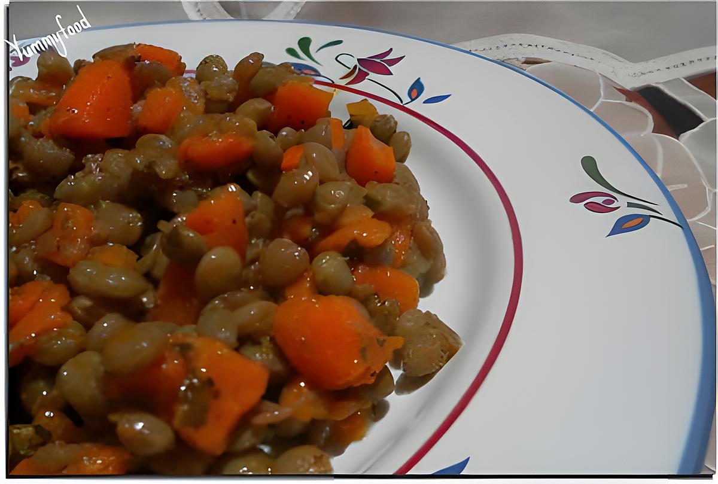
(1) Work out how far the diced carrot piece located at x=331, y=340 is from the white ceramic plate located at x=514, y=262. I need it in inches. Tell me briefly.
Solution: Estimated: 2 in.
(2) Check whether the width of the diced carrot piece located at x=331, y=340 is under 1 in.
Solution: yep
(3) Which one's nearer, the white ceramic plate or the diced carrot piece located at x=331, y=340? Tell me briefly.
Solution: The diced carrot piece is in front.
